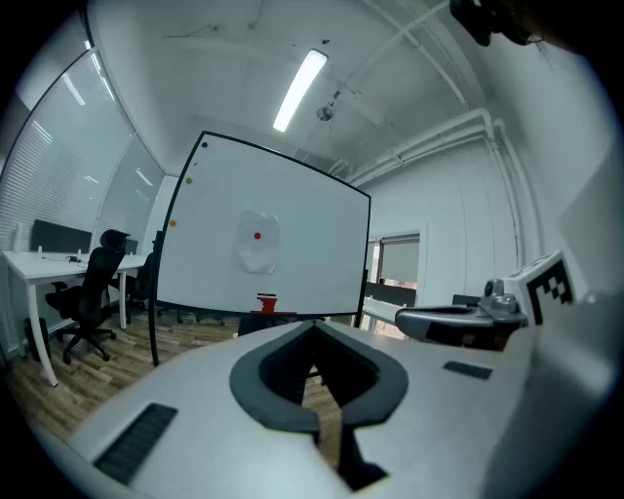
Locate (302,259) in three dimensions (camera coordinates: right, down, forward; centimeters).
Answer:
(-4.9, 5.4, 79.8)

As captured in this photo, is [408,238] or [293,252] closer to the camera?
[293,252]

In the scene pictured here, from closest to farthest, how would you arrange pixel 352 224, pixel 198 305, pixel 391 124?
pixel 198 305 → pixel 352 224 → pixel 391 124

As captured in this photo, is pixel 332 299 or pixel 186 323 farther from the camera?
pixel 186 323

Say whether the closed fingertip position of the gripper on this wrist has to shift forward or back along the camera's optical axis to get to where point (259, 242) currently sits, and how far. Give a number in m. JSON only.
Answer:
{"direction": "forward", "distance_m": 0.586}

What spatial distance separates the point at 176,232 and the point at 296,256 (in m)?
0.597

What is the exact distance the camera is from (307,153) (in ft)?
9.269

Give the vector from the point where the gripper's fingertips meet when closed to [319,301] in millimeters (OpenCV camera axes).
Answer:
(37, 253, 728)

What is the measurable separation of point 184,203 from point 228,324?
2404 mm

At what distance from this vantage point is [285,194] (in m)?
0.766

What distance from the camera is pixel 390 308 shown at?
1625 millimetres

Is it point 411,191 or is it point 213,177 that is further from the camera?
point 411,191

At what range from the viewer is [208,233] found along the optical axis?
0.587 metres

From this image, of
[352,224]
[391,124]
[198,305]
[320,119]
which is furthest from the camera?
[391,124]

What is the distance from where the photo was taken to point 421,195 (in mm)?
1719

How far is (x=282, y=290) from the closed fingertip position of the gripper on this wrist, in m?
0.669

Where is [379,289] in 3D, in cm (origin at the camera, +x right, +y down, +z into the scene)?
(100.9, 59.6, 202.6)

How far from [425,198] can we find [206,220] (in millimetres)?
2384

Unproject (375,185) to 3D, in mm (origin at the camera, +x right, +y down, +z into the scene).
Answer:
(1213, -1216, 2522)

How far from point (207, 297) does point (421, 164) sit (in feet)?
9.402

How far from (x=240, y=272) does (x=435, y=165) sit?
2.594 metres

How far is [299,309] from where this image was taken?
0.781 meters

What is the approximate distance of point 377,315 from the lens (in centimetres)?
142.8

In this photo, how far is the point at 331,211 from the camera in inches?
35.59

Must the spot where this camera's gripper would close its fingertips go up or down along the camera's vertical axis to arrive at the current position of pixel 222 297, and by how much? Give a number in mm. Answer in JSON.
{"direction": "down", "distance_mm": 170}

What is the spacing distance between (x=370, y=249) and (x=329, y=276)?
186.2 cm

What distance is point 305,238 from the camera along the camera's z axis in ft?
2.664
